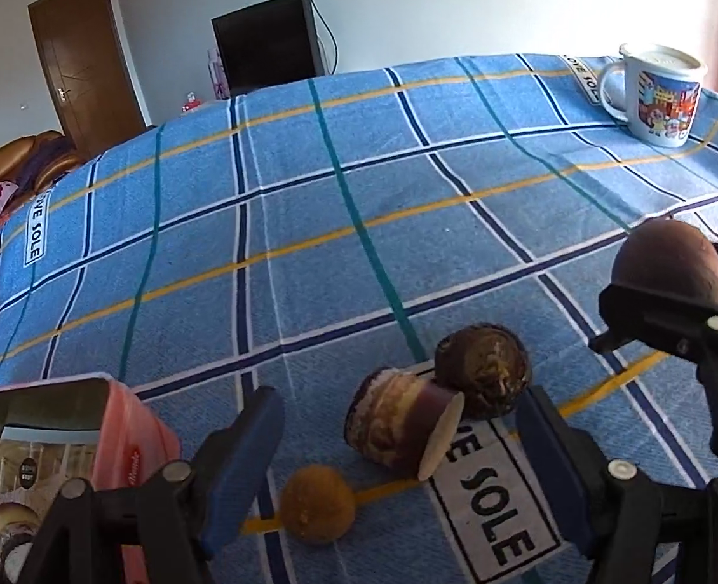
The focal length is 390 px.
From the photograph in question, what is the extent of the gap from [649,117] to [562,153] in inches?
4.99

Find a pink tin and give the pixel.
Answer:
(39,499)

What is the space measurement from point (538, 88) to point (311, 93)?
9.05 inches

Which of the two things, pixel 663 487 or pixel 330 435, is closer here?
pixel 663 487

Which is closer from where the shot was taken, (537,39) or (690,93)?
(690,93)

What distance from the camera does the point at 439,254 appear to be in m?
0.213

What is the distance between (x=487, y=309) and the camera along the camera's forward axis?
17.8cm

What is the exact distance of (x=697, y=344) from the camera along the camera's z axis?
0.073 m

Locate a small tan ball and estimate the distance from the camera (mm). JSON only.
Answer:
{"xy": [319, 503], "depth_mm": 107}

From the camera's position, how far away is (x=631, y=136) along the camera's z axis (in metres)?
0.305

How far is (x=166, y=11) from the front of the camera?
2105mm

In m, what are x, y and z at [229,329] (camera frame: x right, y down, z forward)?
(-0.068, 0.019, 0.195)

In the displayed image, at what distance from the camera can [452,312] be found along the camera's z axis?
0.180 meters

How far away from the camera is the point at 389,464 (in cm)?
11.7

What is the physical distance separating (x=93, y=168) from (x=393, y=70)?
314 millimetres

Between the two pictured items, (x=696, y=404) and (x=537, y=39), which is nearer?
(x=696, y=404)

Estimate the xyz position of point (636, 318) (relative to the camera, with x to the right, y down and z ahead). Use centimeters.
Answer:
(8.8, 0.8, 10.0)

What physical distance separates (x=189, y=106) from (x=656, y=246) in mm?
2456

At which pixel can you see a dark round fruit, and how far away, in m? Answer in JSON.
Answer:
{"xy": [484, 370], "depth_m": 0.132}

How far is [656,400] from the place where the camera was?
12.3cm
